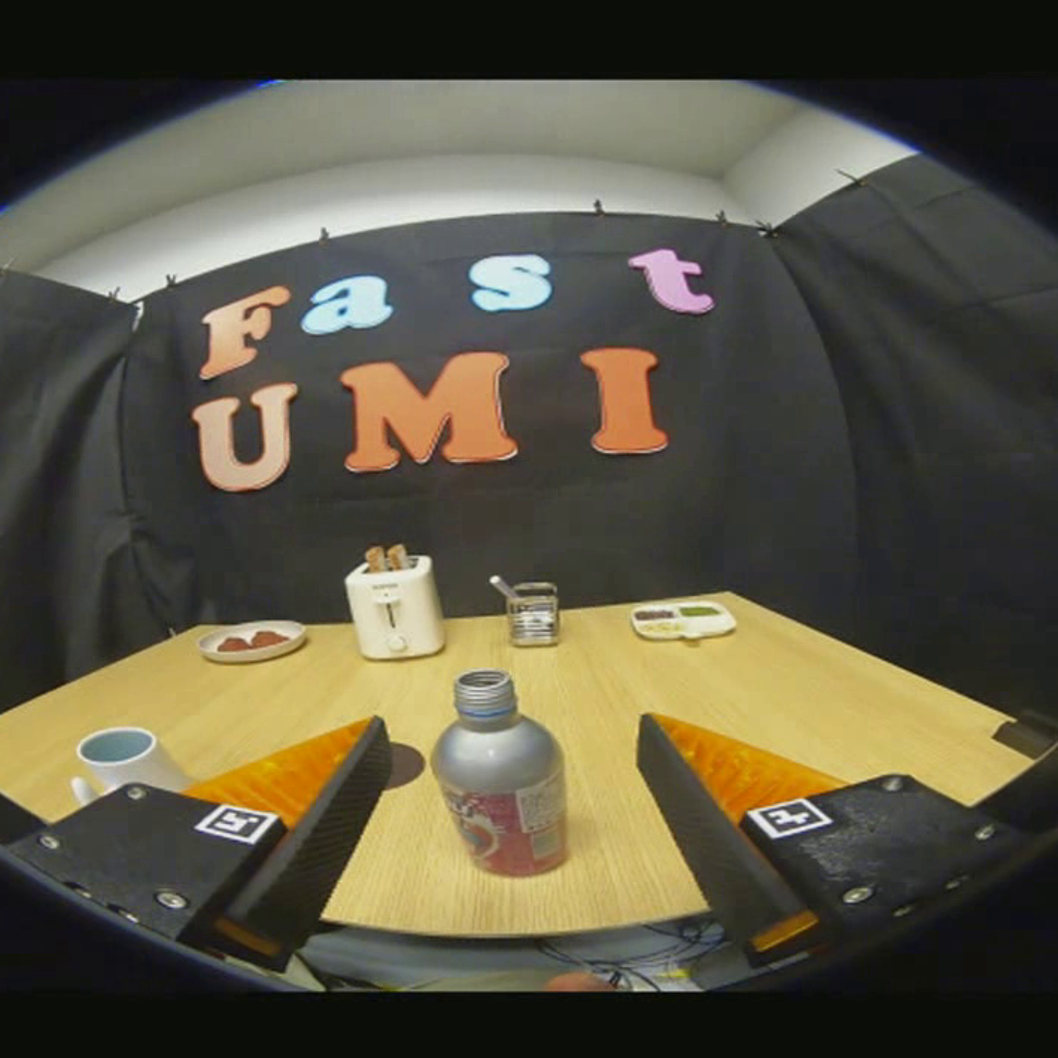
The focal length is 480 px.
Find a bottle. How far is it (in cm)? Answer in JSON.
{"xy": [501, 775], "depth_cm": 21.6}
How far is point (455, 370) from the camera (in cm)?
92.9
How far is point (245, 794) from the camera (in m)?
0.088
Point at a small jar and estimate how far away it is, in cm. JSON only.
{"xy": [532, 611], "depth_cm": 71.4}
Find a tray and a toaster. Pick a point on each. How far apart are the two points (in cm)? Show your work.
Tray: at (683, 620), depth ≈ 70.5 cm
Toaster: at (397, 607), depth ≈ 69.1 cm
Gap across the image ≈ 43.9 cm
Depth gap = 70.5 − 69.1 = 1.4 cm
Total distance = √(gap across the image² + depth gap²) = √(43.9² + 1.4²) = 43.9 cm
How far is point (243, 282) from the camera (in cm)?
92.6
